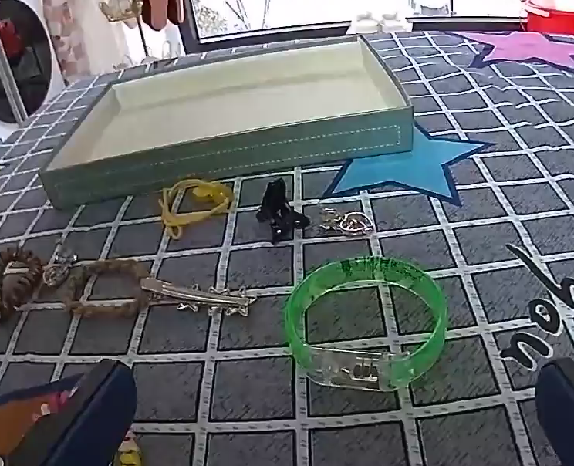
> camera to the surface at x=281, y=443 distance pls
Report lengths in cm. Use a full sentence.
The surface at x=281, y=443 lies at roughly 17.8 centimetres from the camera.
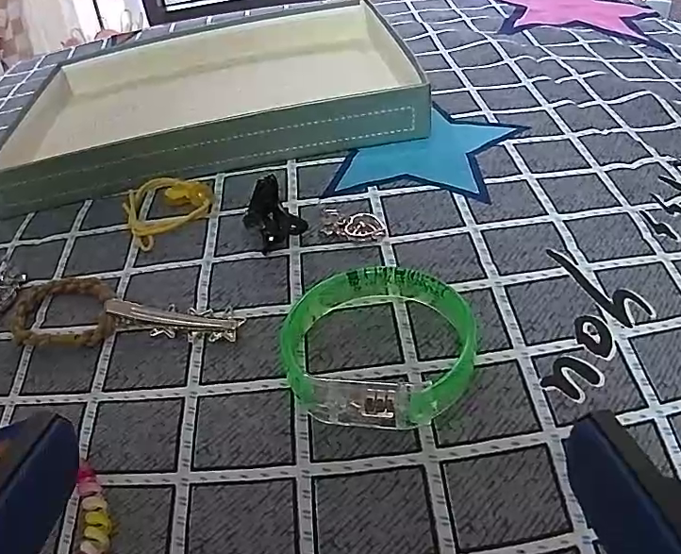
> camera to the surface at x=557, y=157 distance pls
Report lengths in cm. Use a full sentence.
The surface at x=557, y=157 lies at roughly 31.8 centimetres from the camera.
